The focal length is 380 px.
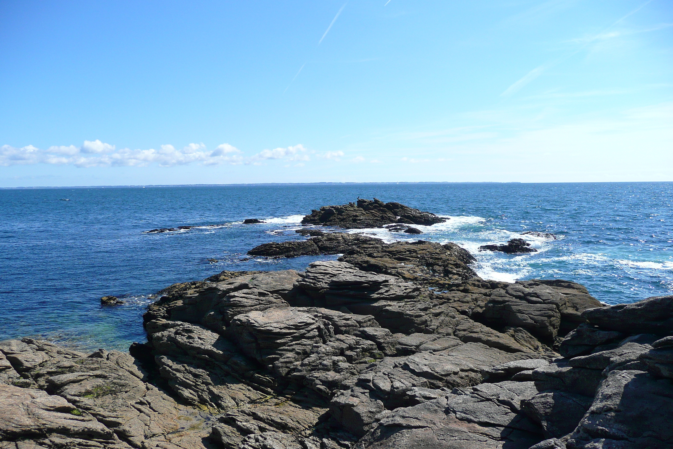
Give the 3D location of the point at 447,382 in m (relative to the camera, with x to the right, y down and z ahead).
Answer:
(3.87, 5.49, 13.25)

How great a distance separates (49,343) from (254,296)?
934 cm

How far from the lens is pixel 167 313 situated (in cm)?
2209

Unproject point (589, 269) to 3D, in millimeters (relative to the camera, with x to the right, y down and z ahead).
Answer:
(23704, 4224, 35750)

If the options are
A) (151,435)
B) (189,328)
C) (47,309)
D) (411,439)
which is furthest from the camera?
(47,309)

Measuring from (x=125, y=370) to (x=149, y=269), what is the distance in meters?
23.4

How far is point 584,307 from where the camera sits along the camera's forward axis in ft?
67.1

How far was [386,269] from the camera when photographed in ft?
99.1

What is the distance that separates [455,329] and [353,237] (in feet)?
94.7

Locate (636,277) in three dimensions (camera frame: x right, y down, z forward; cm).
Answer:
(2585, 460, 3281)

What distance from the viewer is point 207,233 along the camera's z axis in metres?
59.5

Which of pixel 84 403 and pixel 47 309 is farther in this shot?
pixel 47 309

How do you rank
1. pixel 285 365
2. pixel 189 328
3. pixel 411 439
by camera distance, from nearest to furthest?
pixel 411 439
pixel 285 365
pixel 189 328

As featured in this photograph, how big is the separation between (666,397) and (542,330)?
11.9 meters

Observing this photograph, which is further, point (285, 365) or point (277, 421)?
point (285, 365)

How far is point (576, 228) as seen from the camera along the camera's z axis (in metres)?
58.8

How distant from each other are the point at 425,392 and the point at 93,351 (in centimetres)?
1707

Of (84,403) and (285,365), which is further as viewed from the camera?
(285,365)

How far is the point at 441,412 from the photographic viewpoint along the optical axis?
34.6 ft

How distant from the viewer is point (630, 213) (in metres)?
78.4

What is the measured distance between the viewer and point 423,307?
20.1 metres

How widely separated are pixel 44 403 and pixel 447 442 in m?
11.5

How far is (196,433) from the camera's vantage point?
1256 centimetres
